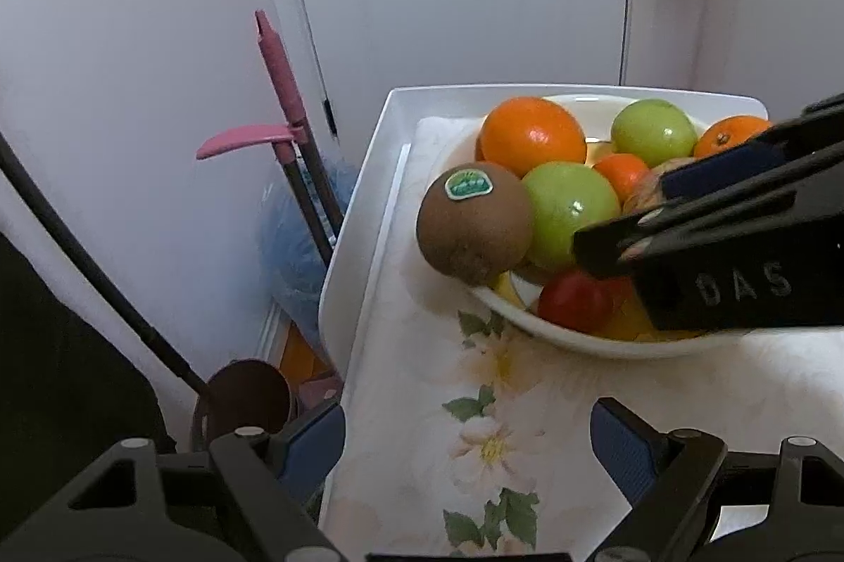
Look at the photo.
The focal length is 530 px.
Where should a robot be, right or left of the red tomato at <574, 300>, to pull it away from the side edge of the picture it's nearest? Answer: Left.
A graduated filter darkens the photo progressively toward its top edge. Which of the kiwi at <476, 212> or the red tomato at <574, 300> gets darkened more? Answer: The kiwi.
